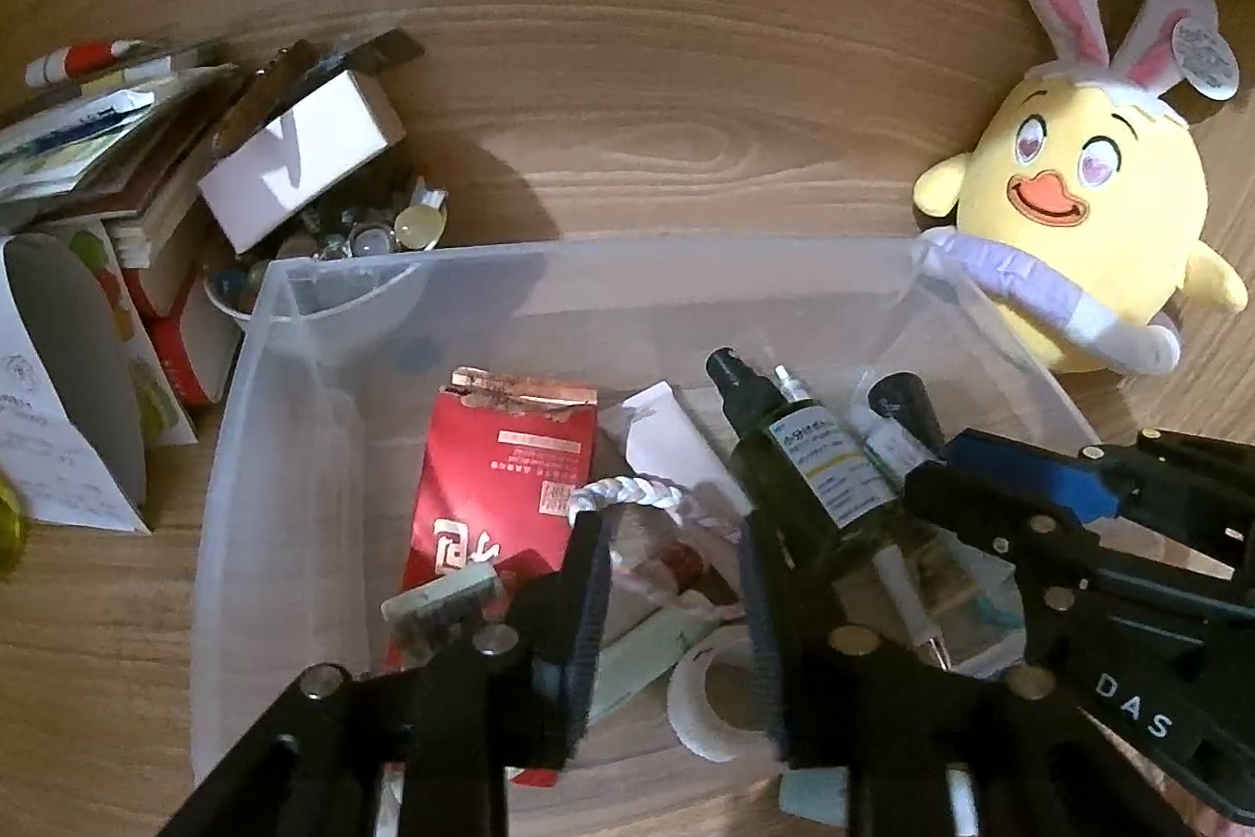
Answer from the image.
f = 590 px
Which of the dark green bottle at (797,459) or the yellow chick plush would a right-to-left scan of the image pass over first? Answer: the yellow chick plush
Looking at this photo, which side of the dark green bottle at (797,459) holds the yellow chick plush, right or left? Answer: right
